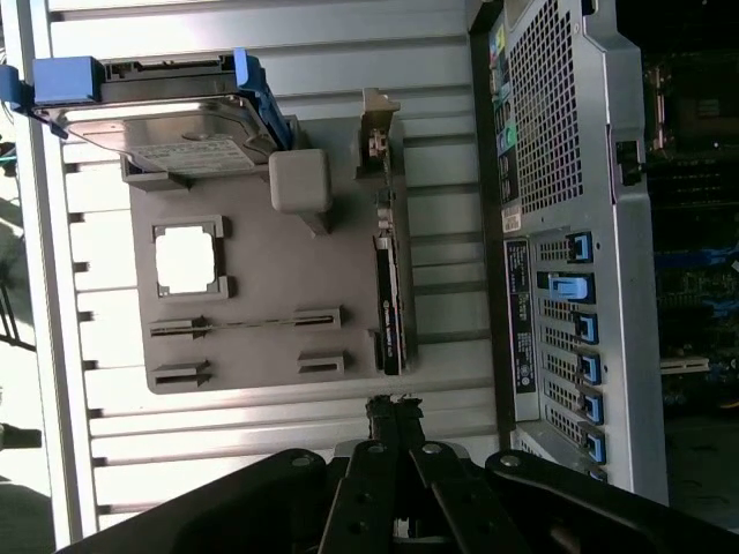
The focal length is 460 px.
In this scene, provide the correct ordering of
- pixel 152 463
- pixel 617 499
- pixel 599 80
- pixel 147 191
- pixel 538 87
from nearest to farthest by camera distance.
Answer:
1. pixel 617 499
2. pixel 599 80
3. pixel 538 87
4. pixel 147 191
5. pixel 152 463

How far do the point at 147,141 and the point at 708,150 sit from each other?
1.309ft

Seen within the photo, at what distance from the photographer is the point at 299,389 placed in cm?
37.2

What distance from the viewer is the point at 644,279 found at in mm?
201

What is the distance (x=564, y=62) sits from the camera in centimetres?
23.5

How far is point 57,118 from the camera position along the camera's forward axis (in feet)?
0.715

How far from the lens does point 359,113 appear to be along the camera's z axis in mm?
364

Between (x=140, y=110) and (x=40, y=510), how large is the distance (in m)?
1.443

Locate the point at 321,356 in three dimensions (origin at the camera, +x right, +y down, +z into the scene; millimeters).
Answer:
(-36, 56, 350)

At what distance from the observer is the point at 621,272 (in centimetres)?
20.1

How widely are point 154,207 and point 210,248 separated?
6.1 centimetres

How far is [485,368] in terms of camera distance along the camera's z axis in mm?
371

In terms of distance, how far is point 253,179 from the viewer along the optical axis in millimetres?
357

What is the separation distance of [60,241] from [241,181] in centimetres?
15.6

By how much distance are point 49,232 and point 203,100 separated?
24.1 centimetres

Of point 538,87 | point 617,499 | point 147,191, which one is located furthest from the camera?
point 147,191

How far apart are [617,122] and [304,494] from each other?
198 mm

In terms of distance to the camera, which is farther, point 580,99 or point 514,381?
point 514,381

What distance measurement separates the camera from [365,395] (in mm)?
371

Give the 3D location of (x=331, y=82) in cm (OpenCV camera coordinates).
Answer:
(-2.9, -16.1, 36.3)

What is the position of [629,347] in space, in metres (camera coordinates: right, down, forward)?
(0.117, 0.029, 0.202)

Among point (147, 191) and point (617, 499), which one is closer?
point (617, 499)

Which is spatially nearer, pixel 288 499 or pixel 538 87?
pixel 288 499
